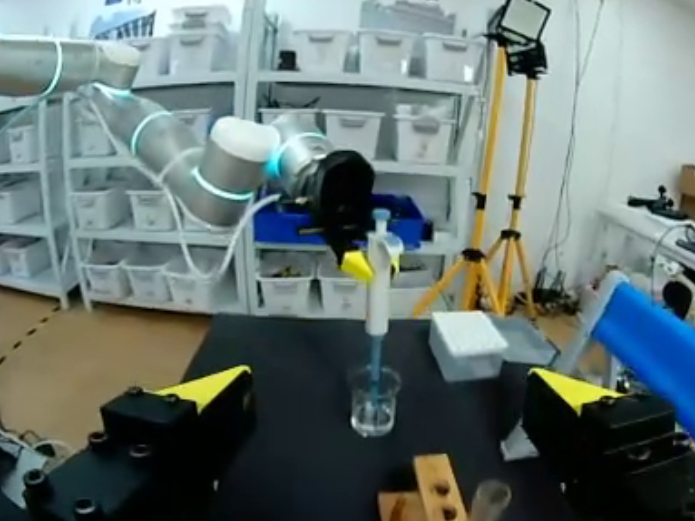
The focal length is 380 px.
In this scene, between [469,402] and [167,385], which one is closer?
[469,402]

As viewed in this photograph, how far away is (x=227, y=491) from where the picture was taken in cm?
38.4

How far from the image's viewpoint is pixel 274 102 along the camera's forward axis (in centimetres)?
208.4

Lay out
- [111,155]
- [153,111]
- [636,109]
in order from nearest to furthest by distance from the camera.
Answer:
1. [153,111]
2. [111,155]
3. [636,109]

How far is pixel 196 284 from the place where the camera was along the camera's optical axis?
78.80 inches

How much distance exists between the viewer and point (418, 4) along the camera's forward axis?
1.943 meters

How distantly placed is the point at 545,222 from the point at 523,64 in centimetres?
117.1

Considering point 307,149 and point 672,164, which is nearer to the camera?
point 307,149

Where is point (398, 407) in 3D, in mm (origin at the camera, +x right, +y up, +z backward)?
(72, -221, -542)

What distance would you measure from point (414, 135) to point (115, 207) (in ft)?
5.799

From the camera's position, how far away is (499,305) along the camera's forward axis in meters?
2.003

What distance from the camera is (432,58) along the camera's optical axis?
5.318ft

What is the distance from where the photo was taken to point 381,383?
48.0cm

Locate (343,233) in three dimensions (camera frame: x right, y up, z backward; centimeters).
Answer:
(-0.5, 3.3, -46.2)

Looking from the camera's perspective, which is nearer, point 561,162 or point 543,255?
point 561,162

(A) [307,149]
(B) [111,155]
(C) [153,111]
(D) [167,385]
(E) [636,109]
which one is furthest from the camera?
(E) [636,109]

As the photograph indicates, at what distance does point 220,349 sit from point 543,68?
191.5 cm

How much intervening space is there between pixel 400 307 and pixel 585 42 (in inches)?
87.77

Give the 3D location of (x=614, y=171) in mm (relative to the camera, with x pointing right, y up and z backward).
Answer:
(1981, 655, -2303)

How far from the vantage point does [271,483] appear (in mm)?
401

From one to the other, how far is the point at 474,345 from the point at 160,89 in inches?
94.52

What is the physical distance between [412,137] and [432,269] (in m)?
0.987

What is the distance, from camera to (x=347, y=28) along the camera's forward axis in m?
2.017
